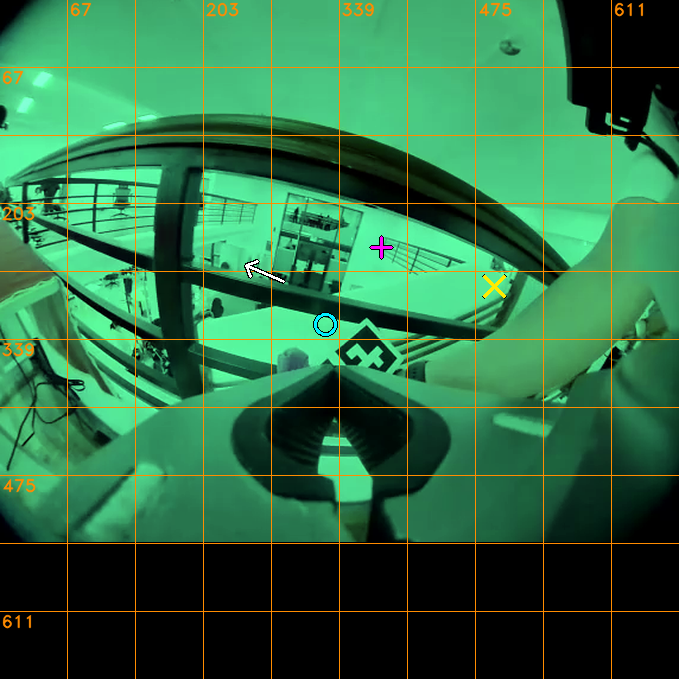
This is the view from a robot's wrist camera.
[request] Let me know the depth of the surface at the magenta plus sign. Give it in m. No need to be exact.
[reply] 7.8 m
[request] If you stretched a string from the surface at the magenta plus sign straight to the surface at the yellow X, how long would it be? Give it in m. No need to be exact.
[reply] 5.9 m
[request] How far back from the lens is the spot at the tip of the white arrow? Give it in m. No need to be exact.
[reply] 7.3 m
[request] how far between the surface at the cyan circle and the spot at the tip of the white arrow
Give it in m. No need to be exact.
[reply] 6.6 m
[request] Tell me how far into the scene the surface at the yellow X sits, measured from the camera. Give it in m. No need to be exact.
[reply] 2.0 m
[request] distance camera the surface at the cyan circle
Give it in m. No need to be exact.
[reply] 2.0 m
